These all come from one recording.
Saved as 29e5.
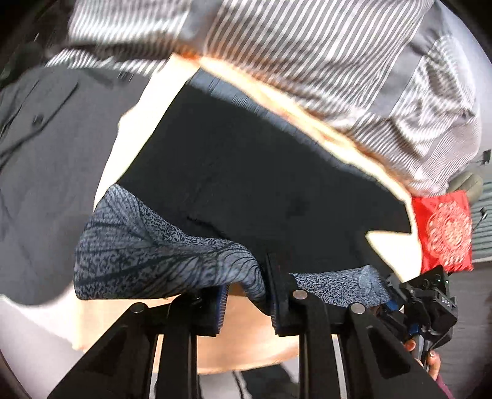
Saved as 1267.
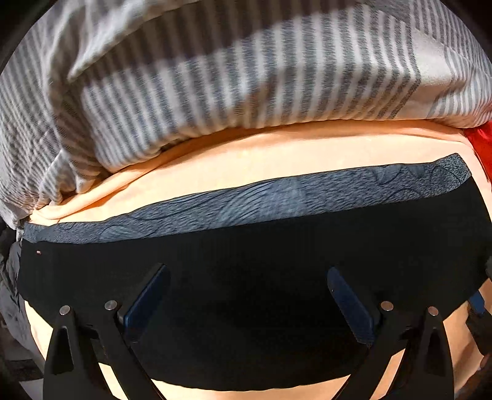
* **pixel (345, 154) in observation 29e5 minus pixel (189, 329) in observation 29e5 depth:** 38 centimetres.
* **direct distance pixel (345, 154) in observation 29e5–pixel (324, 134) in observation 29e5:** 8 centimetres.
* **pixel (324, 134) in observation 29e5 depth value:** 43 centimetres.
